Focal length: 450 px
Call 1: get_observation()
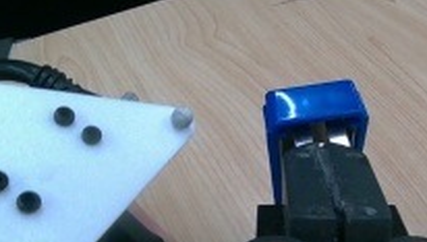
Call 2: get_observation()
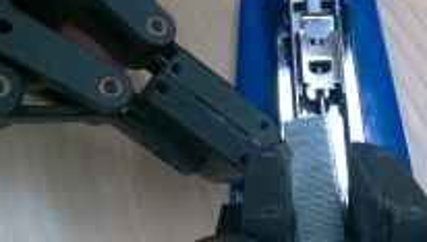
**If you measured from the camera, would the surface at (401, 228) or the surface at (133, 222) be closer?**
surface at (401, 228)

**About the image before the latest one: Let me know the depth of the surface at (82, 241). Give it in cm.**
8.7

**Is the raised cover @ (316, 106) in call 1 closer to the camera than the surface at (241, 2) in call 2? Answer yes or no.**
Yes.

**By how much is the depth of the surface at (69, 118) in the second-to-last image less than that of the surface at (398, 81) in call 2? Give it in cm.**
5.4

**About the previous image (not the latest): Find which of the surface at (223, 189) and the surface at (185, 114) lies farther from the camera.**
surface at (223, 189)

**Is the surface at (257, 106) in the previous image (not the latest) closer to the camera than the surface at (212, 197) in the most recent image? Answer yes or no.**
No.

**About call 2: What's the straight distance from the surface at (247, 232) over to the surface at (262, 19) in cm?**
10.6

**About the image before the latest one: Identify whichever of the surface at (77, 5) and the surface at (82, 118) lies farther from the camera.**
surface at (77, 5)

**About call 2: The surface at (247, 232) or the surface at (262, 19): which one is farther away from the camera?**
surface at (262, 19)

